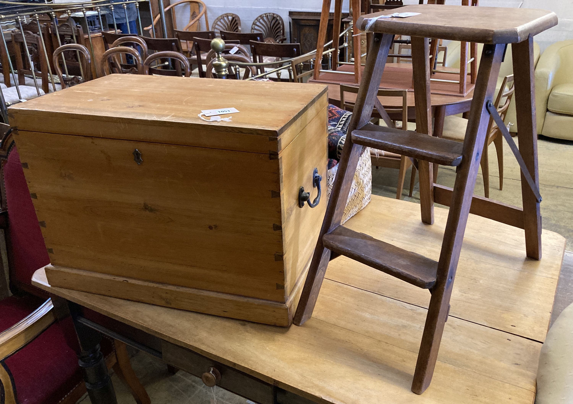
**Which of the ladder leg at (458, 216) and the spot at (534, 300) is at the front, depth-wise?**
The ladder leg at (458, 216) is nearer the lens.

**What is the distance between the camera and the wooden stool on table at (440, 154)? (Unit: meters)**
That's 1.19 metres.

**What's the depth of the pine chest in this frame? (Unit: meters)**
About 1.30 metres.

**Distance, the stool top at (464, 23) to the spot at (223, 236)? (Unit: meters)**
I get 0.61 metres.

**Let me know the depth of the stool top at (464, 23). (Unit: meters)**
I'd estimate 1.21 metres.

